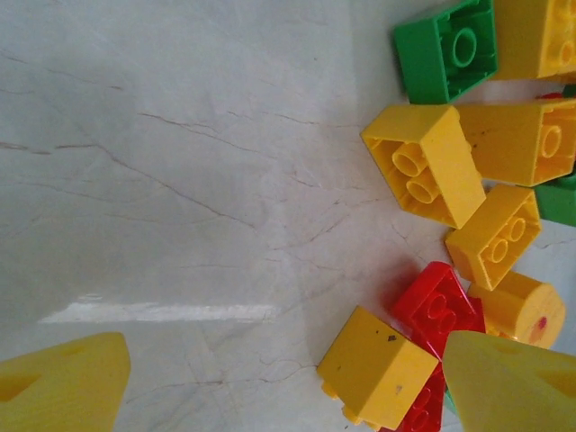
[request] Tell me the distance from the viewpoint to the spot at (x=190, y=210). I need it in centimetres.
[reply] 12.1 centimetres
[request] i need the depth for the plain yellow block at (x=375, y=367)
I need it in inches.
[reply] 5.9 inches
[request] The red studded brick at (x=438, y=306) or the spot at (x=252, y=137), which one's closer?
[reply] the spot at (x=252, y=137)
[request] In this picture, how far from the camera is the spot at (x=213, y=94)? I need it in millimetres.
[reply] 114 millimetres
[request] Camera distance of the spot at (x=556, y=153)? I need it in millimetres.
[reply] 152 millimetres
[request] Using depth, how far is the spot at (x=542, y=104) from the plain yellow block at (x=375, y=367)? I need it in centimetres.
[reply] 12.3 centimetres
